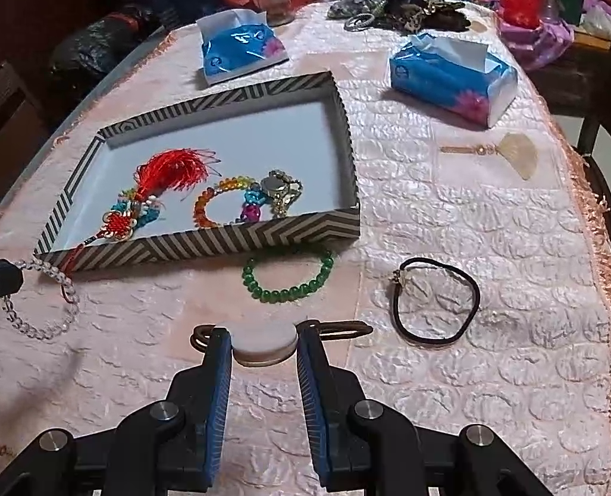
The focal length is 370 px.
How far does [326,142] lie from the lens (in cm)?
37.3

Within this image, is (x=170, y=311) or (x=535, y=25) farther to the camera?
(x=535, y=25)

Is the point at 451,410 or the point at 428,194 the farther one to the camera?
the point at 428,194

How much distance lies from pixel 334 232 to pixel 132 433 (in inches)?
9.22

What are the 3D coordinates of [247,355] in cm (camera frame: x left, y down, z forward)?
(2.0, 3.9, 12.7)

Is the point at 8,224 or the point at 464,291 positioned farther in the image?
the point at 8,224

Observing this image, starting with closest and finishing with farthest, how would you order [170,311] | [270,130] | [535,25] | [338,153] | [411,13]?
[170,311], [338,153], [270,130], [411,13], [535,25]

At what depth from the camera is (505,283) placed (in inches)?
9.50

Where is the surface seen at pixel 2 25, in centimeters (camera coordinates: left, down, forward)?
(93.6, -73.2, 70.6)

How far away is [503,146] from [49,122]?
1128mm

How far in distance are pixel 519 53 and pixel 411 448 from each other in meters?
1.792

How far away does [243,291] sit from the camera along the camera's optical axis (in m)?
0.282

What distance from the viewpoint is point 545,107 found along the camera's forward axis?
0.364 m

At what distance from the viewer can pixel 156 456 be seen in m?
0.062

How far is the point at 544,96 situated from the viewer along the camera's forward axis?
4.724 feet

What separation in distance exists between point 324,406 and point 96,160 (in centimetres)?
47.3

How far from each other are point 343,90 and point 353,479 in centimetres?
45.0

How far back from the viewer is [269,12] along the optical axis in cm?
65.3

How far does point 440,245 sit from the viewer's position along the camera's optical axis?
27.6 cm

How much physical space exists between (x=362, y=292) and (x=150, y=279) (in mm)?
183

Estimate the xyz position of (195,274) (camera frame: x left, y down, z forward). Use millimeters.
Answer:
(92, 23, 300)

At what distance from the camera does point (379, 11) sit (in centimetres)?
56.4

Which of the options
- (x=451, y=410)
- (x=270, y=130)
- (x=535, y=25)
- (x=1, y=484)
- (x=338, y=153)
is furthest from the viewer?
(x=535, y=25)
